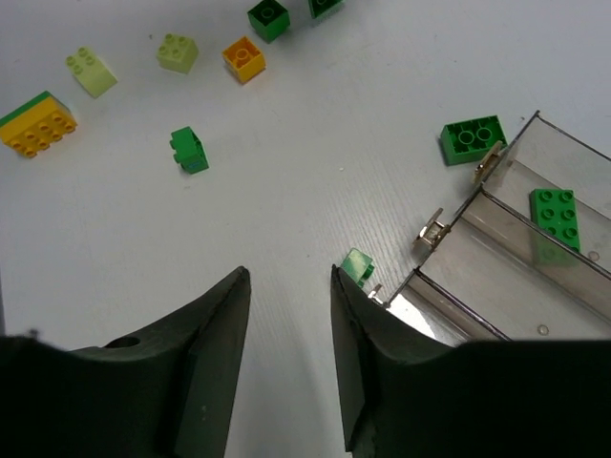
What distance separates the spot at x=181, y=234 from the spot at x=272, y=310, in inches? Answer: Best guess: 4.5 inches.
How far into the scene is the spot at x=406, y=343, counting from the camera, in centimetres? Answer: Its depth is about 7.7 centimetres.
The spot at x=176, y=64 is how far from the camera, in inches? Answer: Looks like 15.6 inches.
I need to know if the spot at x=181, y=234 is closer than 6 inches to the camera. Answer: no
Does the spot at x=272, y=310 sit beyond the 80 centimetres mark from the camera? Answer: no
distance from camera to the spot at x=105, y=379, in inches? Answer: Roughly 1.8 inches from the viewpoint.
